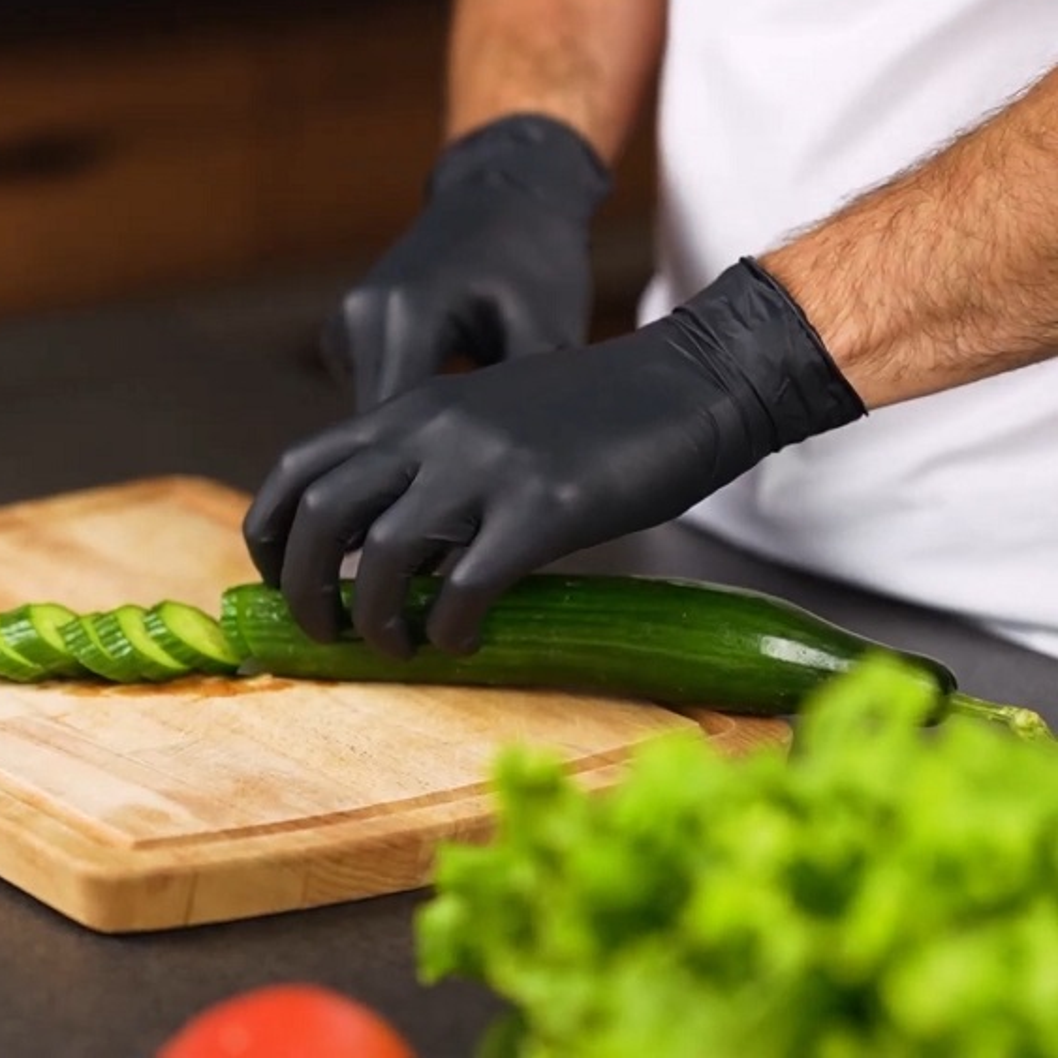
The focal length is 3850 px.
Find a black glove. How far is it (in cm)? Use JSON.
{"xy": [540, 461], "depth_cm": 126.8}
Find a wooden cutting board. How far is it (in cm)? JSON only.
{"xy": [108, 748], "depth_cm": 126.5}
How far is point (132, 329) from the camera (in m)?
1.77
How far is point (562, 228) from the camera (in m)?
1.47
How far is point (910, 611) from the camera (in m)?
1.41
